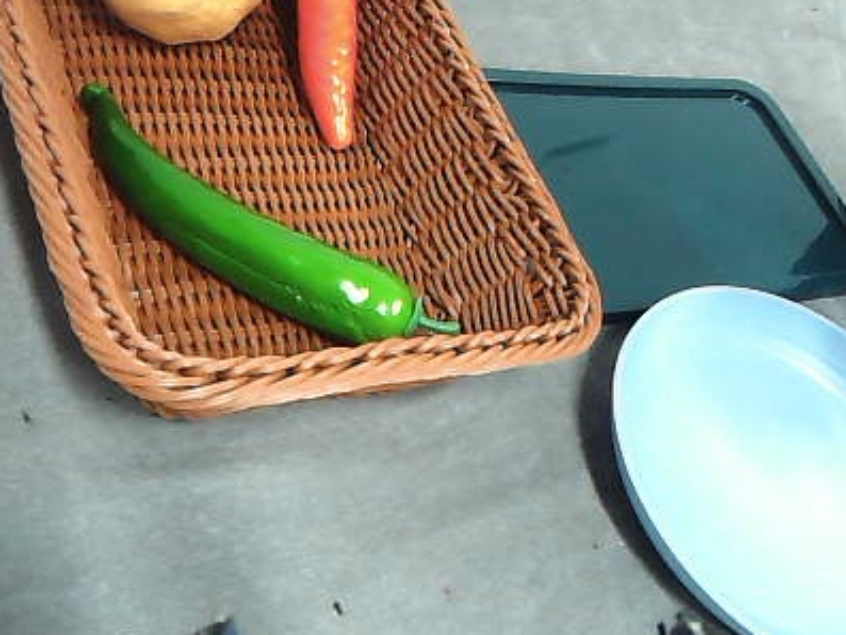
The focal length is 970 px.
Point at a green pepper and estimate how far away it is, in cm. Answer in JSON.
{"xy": [333, 290], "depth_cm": 34.9}
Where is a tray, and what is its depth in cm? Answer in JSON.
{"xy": [682, 180], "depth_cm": 54.7}
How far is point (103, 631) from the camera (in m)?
0.30
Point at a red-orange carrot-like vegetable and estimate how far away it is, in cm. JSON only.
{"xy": [322, 13], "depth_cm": 42.7}
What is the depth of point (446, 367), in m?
0.33
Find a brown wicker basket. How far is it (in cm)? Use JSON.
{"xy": [435, 194], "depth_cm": 41.9}
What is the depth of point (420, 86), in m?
0.43
